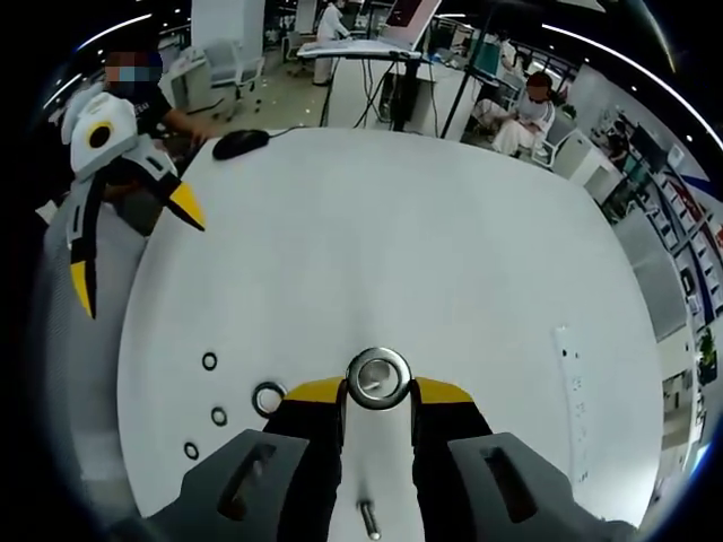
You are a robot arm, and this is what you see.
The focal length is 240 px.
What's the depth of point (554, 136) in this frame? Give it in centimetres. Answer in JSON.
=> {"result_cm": 120.4}
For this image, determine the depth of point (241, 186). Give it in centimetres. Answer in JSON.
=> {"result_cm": 30.1}
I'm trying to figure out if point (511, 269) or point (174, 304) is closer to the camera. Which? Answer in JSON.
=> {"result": "point (174, 304)"}
